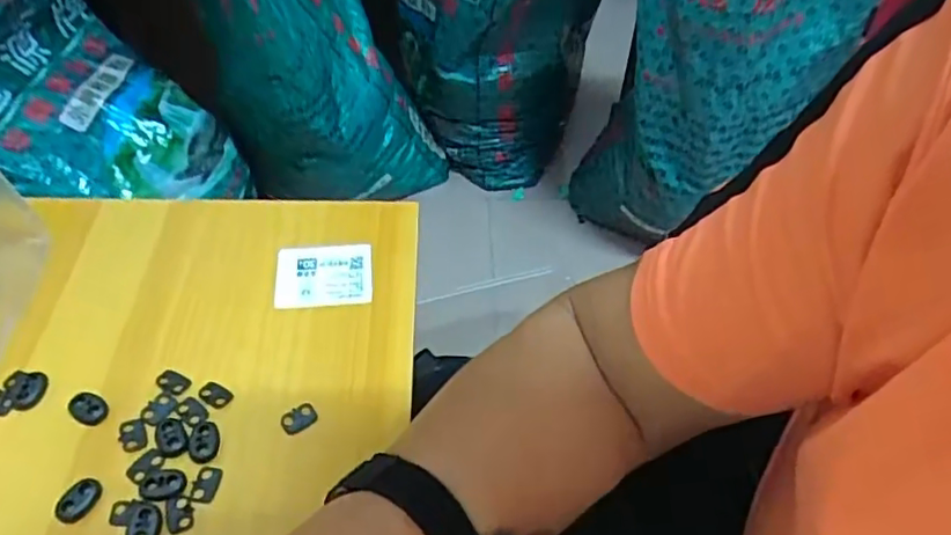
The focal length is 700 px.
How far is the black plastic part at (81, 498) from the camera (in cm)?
34.3
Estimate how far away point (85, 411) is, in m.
0.374
